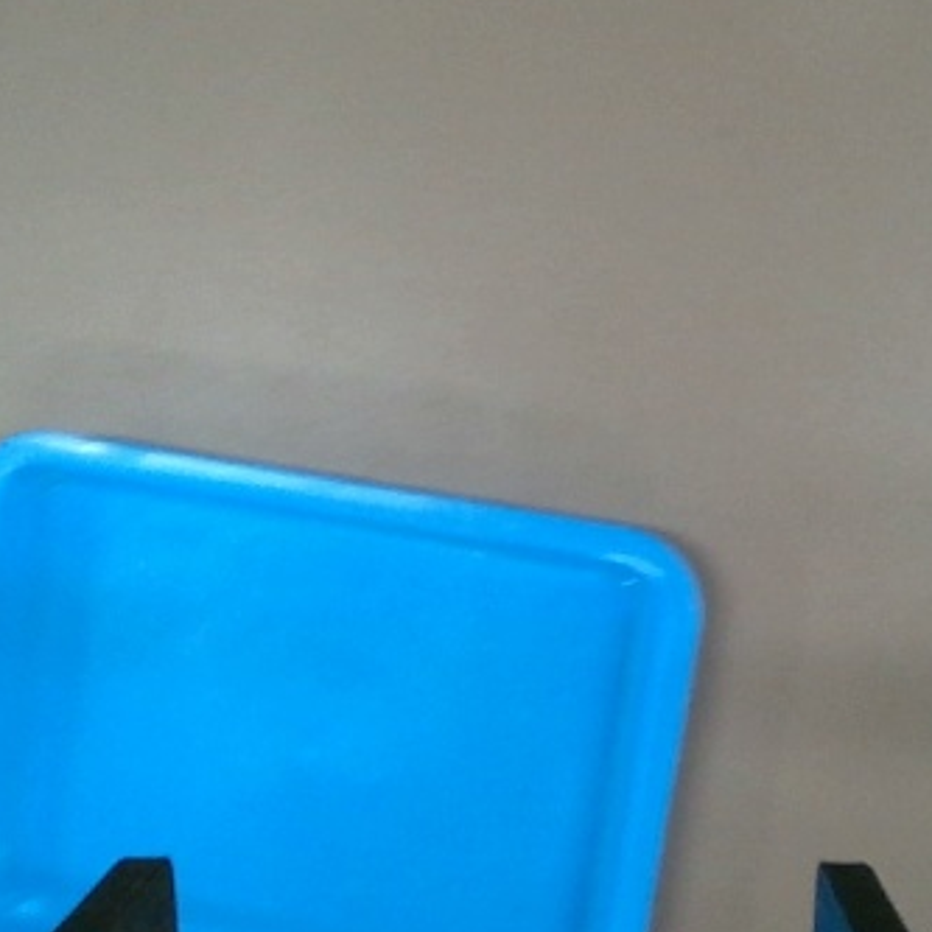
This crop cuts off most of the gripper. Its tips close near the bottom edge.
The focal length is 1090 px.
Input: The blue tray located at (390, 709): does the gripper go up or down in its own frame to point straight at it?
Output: The gripper should go down.
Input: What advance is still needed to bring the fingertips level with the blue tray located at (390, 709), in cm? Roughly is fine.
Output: Approx. 33 centimetres.
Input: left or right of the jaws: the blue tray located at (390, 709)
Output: Looks like left.
